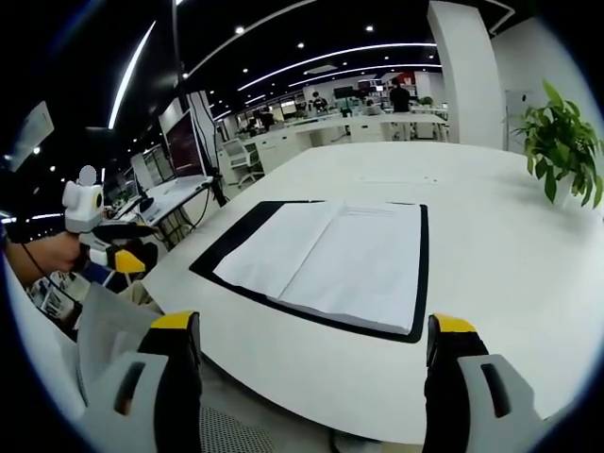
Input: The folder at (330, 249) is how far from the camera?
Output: Roughly 34 cm from the viewpoint.
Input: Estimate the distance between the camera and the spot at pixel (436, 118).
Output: Estimated at 191 cm.
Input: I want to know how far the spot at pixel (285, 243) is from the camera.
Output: It's about 40 cm away.
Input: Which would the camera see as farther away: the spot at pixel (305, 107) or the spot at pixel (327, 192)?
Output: I think the spot at pixel (305, 107).
